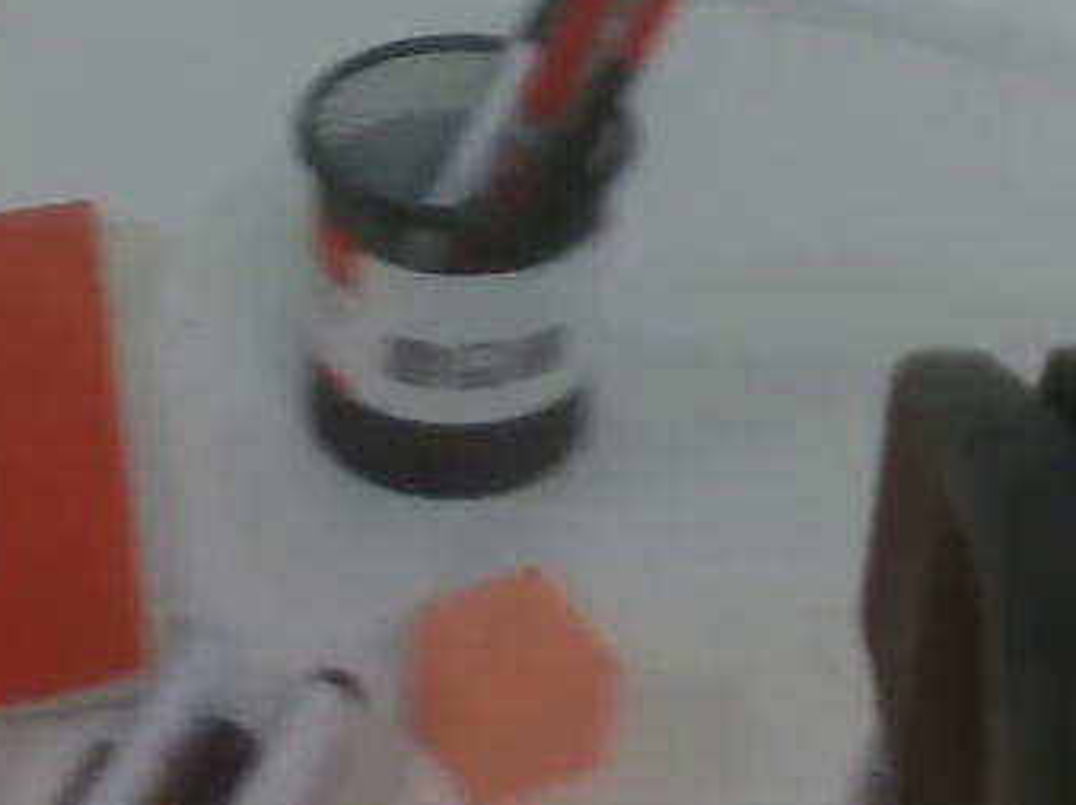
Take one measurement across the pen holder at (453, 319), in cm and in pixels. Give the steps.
Physical span ≈ 13.0 cm
Edges: (466, 36), (466, 494)
Apparent span = 494 - 36 = 458 px
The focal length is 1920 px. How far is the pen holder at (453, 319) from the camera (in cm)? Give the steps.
Depth = focal length × physical span / apparent span = 1920 × 13.0 / 458 = 54.5 cm
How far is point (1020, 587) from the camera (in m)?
0.088
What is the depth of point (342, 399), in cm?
53.7
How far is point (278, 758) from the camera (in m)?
0.456
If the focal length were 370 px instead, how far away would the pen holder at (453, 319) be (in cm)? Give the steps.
Depth = focal length × physical span / apparent span = 370 × 13.0 / 458 = 10.5 cm
